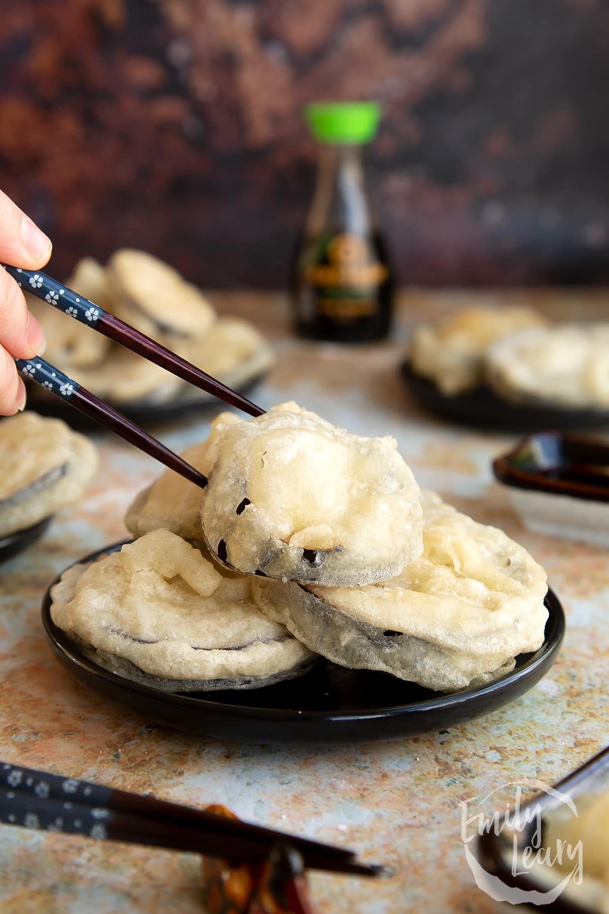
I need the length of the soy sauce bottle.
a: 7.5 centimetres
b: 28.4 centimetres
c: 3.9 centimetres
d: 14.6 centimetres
d: 14.6 centimetres

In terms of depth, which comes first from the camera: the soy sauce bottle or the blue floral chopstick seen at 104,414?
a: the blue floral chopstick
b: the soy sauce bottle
a: the blue floral chopstick

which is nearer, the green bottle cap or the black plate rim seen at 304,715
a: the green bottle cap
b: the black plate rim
b: the black plate rim

